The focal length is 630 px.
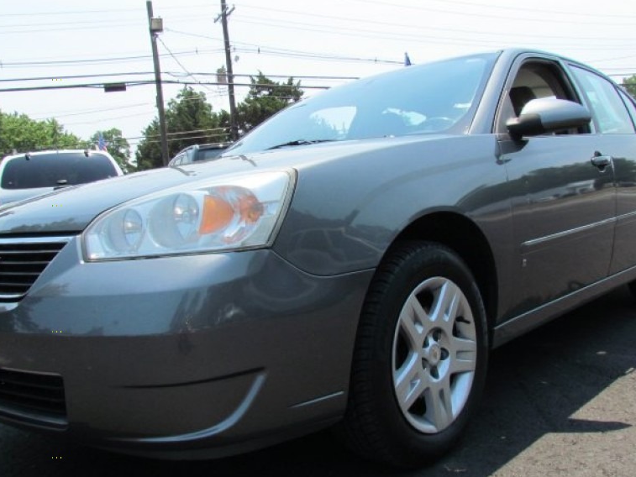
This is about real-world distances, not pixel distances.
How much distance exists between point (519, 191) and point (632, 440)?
3.37 feet

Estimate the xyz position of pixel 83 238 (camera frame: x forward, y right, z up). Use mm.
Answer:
(1849, -689, 1)

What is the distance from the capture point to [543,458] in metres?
2.20

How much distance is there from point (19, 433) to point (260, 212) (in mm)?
1707

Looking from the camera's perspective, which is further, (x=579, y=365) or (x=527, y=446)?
(x=579, y=365)

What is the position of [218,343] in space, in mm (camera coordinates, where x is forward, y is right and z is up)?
(1635, -257, -273)

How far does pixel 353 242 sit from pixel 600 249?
1.87m

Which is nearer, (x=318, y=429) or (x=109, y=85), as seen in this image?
(x=318, y=429)

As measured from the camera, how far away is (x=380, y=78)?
10.9 ft

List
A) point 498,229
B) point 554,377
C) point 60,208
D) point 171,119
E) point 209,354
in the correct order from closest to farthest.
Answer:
point 209,354
point 60,208
point 498,229
point 554,377
point 171,119

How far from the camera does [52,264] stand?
1832 mm

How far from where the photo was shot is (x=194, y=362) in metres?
1.62

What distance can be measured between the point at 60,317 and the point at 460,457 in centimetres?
143

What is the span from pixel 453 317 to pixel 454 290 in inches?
3.9

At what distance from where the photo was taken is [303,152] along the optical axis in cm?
226

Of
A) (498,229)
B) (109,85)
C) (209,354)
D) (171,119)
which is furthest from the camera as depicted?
(171,119)

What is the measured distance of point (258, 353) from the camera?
1.69 m

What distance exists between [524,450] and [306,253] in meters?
1.16

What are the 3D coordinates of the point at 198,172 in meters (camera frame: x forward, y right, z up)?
(2.24, -0.43, 0.24)

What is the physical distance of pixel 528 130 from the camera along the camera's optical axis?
262 cm

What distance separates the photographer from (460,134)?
8.29 ft

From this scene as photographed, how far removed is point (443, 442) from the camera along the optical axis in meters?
2.17

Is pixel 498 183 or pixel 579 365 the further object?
pixel 579 365
